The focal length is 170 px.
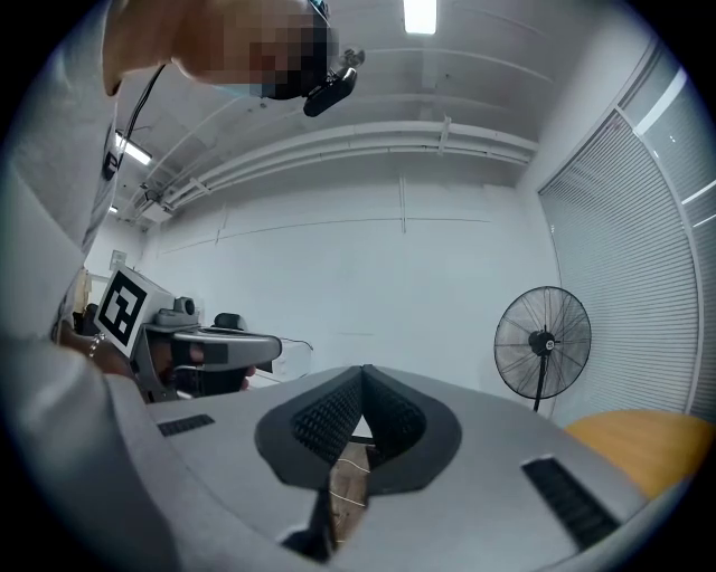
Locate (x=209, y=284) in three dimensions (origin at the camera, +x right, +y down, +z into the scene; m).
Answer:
(-2.196, -0.009, 2.029)

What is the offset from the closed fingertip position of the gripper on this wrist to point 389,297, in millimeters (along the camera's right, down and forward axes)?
(280, 63, 1418)

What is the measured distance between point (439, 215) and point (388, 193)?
1.905ft

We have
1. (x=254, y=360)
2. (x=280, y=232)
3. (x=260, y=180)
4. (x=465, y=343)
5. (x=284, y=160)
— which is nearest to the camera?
(x=254, y=360)

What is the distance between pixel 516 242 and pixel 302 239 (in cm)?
227.6

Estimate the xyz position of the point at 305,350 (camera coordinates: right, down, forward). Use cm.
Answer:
(-43.5, 53.1, 129.9)

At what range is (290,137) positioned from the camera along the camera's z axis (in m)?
1.307

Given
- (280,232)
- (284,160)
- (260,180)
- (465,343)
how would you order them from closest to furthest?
1. (465,343)
2. (284,160)
3. (280,232)
4. (260,180)

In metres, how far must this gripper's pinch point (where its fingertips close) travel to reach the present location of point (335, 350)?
1.554

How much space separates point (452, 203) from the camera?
61.39 inches

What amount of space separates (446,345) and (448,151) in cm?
184.6

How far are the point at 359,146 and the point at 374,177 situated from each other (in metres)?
0.444

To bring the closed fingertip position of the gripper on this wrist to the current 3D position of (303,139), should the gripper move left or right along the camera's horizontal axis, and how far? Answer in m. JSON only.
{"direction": "left", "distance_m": 0.532}

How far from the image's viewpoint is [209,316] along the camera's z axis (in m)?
1.944

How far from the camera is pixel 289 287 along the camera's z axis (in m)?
1.733

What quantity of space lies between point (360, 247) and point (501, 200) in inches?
66.08

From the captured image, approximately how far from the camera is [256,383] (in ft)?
3.282

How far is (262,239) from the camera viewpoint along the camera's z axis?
1.925m

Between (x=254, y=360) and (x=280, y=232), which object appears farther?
(x=280, y=232)

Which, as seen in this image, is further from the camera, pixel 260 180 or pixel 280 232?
pixel 260 180

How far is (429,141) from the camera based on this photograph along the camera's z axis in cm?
124.6

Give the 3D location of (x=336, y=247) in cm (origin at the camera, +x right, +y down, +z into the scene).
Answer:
(-24.0, -38.2, 170.4)

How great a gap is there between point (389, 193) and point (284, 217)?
4.167 ft

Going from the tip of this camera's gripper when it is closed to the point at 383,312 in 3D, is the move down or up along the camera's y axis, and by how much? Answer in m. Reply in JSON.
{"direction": "down", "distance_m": 0.194}

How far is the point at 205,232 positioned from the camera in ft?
7.411

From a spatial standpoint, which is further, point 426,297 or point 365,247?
point 365,247

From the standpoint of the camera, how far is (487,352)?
127.8 cm
